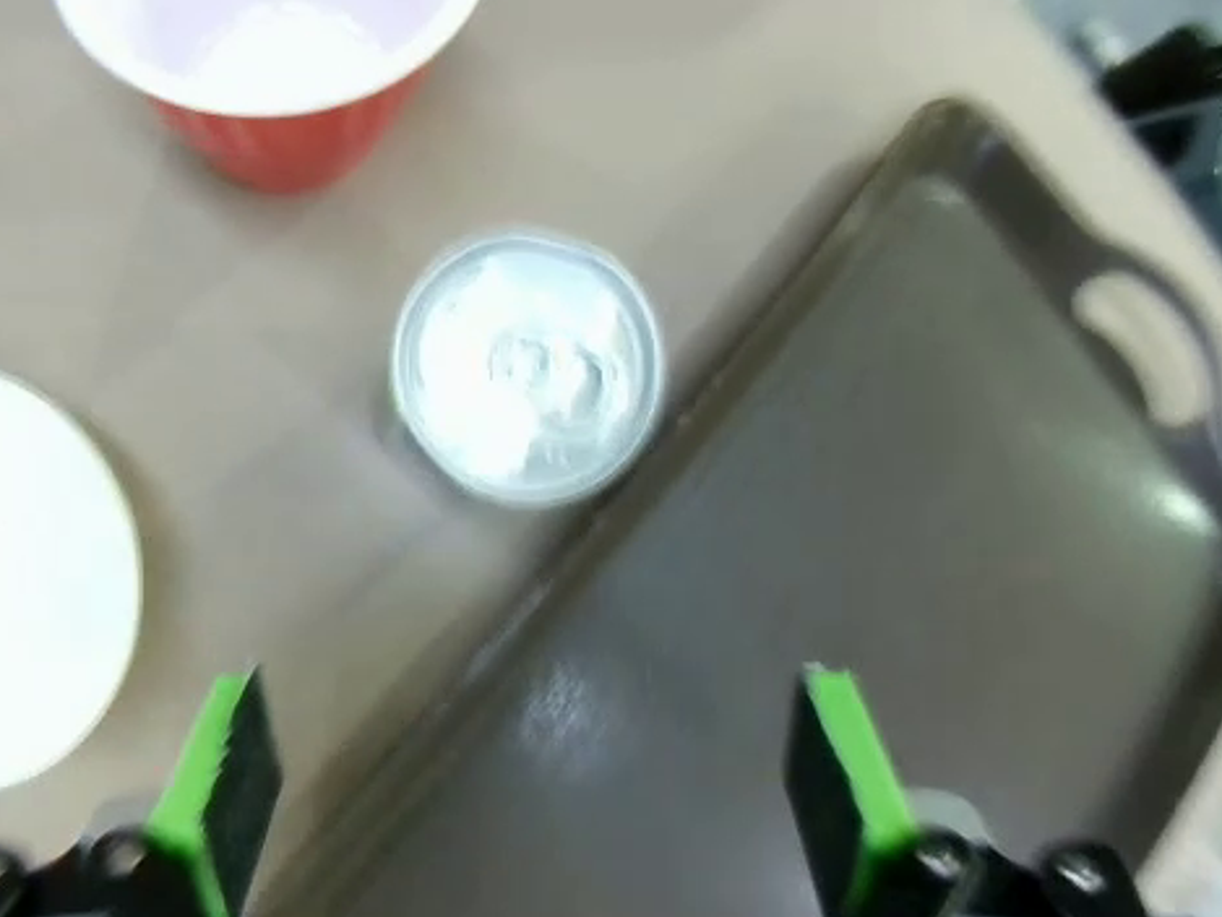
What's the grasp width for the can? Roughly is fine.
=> 0.05 m.
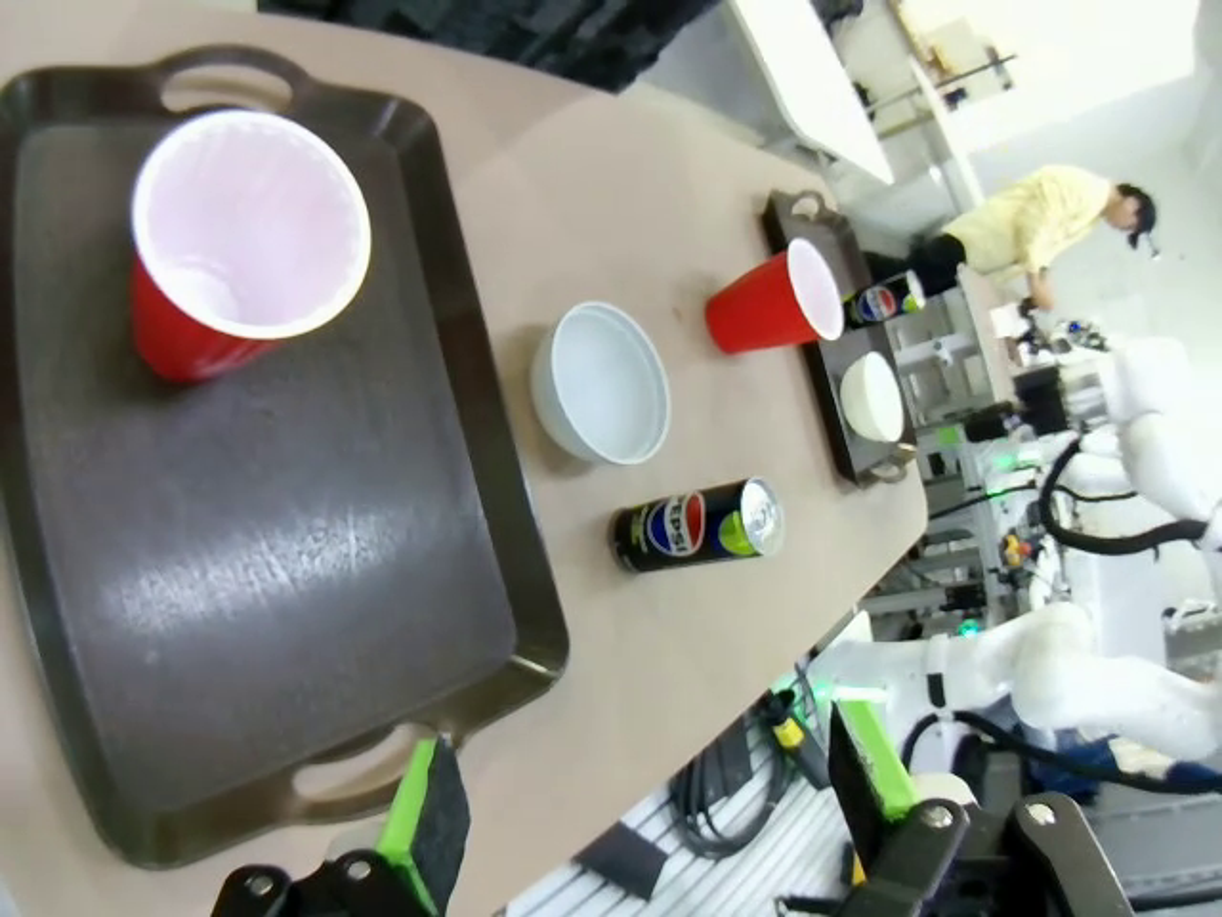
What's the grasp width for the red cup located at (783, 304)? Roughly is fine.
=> 0.08 m.
